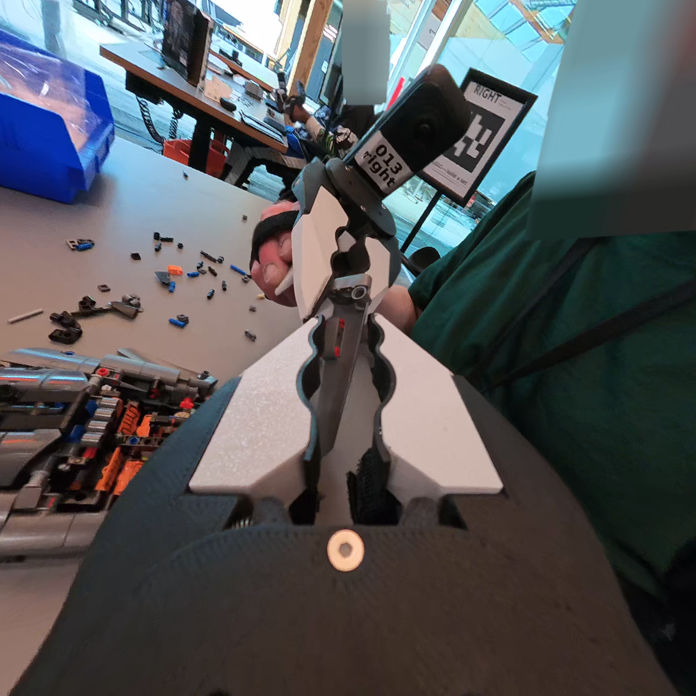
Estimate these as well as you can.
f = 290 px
Operator: Which is farther from the spot the photo was taken from, point <115, 157> or point <270, 527>?
a) point <115, 157>
b) point <270, 527>
Robot: a) point <115, 157>
Operator: Using depth, how far is point <89, 158> from point <115, 157>?
a) 35.6 cm
b) 16.8 cm
Robot: b) 16.8 cm
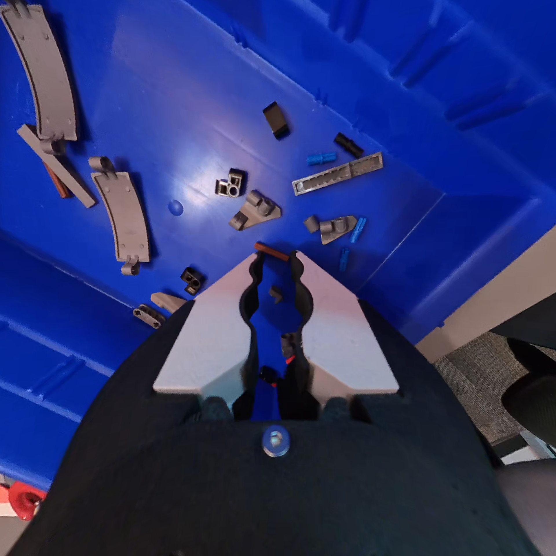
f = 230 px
Operator: Which is farther from the spot the photo was taken from, point <12, 406> or point <359, 398>?
a) point <359, 398>
b) point <12, 406>
Robot: b) point <12, 406>
Operator: Using depth, how far is point <497, 281> from point <453, 223>?
a) 4.4 cm
b) 7.1 cm
c) 11.4 cm
Robot: b) 7.1 cm
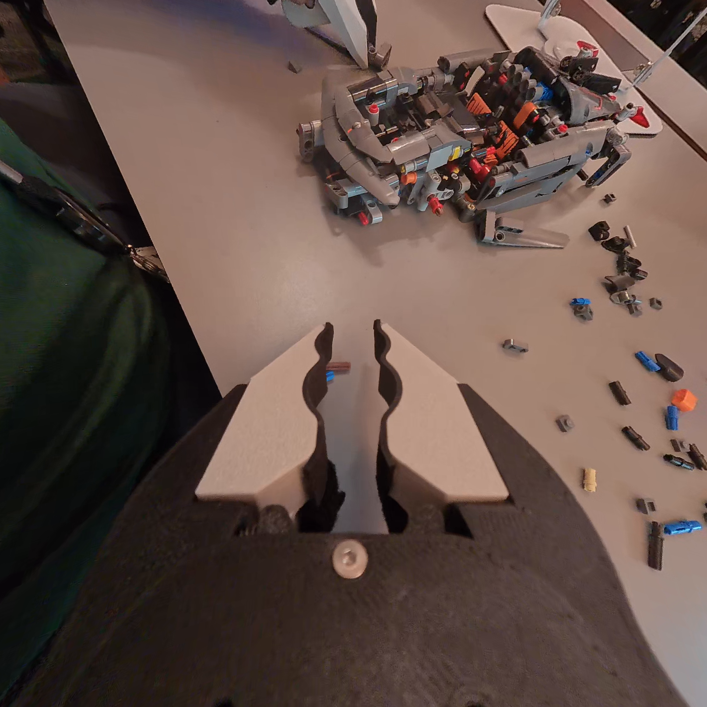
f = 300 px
Operator: Which is farther from the spot the photo was taken from, point <16, 386> or point <496, 121>?
a) point <16, 386>
b) point <496, 121>
Robot: b) point <496, 121>
Operator: Using depth, how far is point <16, 386> from point <659, 377>?
a) 17.7 cm
b) 35.1 cm
c) 69.9 cm
Robot: b) 35.1 cm
